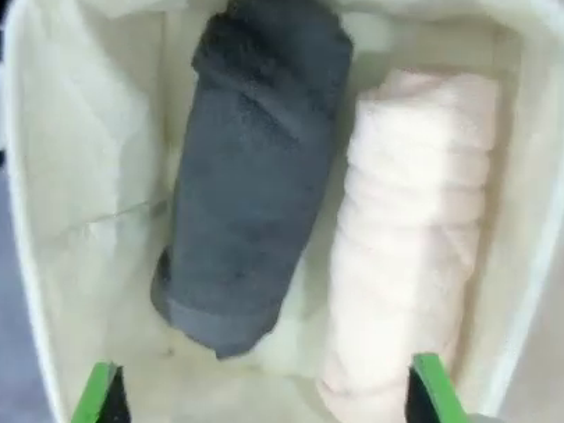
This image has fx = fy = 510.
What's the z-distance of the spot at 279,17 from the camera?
approx. 221 millimeters

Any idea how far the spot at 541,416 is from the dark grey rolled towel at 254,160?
approx. 296 millimeters

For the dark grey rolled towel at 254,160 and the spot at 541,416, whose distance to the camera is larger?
the spot at 541,416

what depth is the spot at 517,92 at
approx. 266 millimeters

